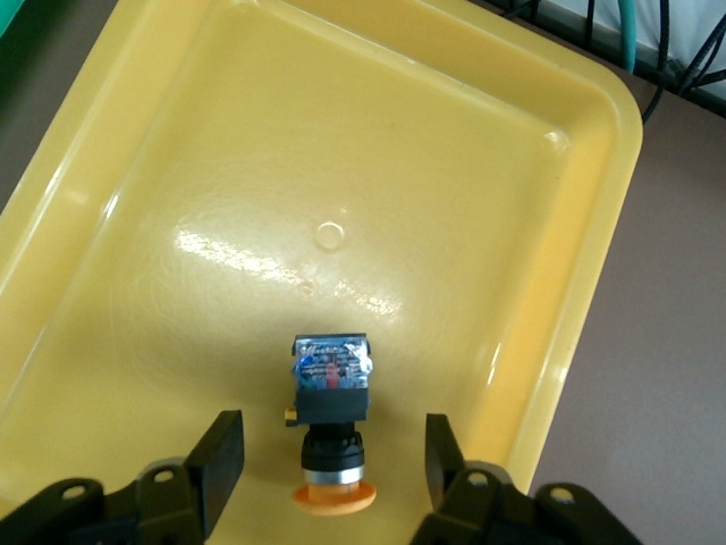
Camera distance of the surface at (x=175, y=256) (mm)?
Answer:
221 mm
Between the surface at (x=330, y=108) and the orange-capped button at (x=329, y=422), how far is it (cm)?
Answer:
16.3 cm
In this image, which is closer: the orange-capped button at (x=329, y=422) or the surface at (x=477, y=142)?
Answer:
the orange-capped button at (x=329, y=422)
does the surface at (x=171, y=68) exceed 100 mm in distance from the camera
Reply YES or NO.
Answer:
YES
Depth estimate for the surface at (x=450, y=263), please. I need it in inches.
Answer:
9.4 in
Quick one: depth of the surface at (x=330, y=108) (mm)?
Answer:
240 mm
